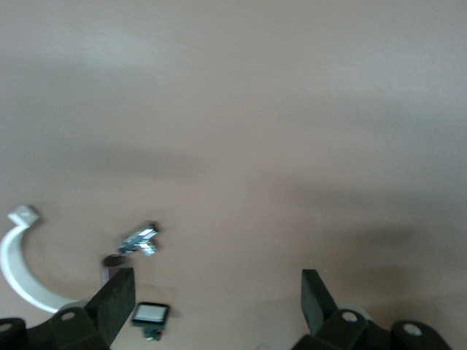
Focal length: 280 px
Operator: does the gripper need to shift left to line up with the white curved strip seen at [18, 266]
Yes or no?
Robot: Yes
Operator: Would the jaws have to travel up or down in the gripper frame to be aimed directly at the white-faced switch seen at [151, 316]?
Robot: For pointing at the white-faced switch seen at [151, 316], the required vertical shift in the gripper's own frame is down.
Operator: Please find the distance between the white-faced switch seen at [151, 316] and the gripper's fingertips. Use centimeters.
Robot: I'd put it at 30.9 centimeters.
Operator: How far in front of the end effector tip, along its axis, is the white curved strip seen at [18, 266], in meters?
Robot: I'd say 0.245 meters.
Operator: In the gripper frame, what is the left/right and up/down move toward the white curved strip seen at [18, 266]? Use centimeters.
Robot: It's 31.3 centimeters to the left and 9.1 centimeters down.
